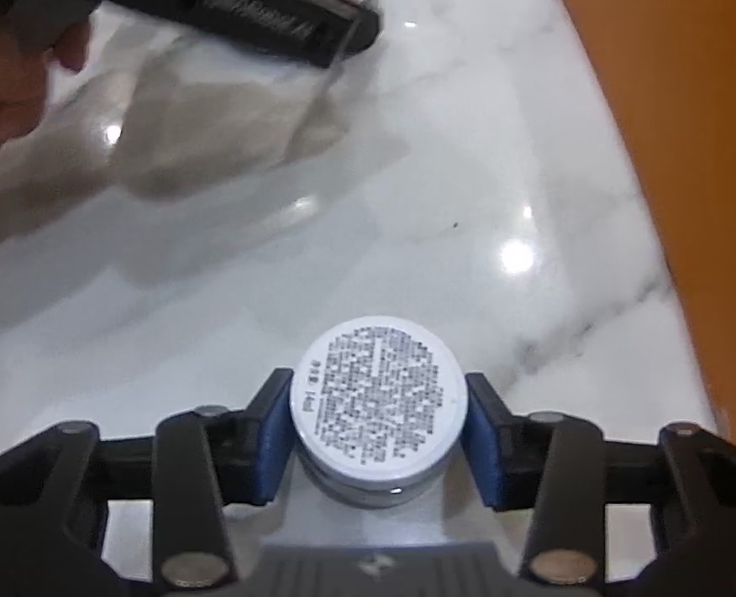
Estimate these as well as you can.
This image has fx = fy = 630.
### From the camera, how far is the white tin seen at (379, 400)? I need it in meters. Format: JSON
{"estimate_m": 0.124}

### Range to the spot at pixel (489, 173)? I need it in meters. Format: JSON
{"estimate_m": 0.215}

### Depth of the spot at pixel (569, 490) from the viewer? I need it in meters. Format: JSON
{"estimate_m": 0.075}

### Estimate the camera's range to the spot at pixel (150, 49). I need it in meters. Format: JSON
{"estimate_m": 0.246}

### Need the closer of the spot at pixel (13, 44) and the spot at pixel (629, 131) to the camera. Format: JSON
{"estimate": "spot at pixel (13, 44)"}

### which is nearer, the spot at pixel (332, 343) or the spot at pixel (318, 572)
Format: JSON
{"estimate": "spot at pixel (318, 572)"}

